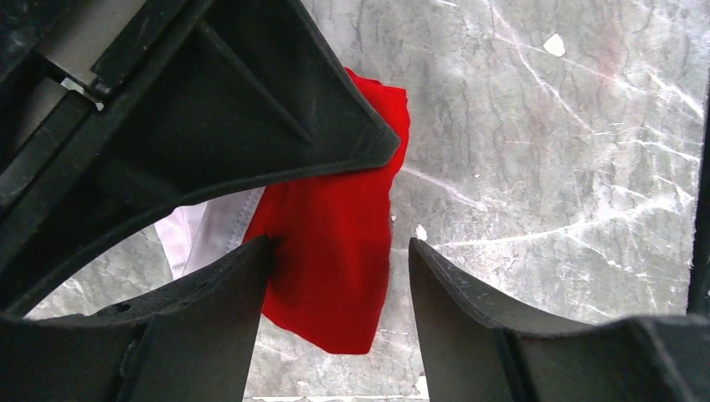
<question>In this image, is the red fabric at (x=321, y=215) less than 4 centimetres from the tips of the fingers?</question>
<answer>Yes</answer>
